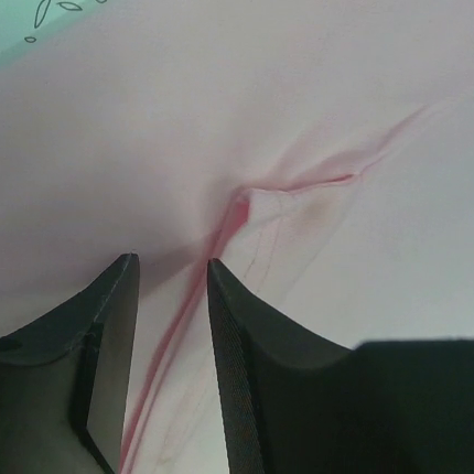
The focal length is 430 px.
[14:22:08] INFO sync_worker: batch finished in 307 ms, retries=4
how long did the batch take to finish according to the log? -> the batch took 307 ms.
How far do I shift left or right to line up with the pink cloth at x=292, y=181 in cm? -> 4.7 centimetres to the right.
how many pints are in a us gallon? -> 8 pints
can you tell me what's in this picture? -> a close-up of pale pink fabric with a raised fold, with two dark gripper fingers in front of it and a bit of a green surface with leaf outlines in the corner.
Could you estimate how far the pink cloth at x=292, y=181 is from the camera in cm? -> 16.7 centimetres.
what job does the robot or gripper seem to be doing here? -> handling or folding some fabric
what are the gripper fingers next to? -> they're next to a raised fold in the pale pink fabric.
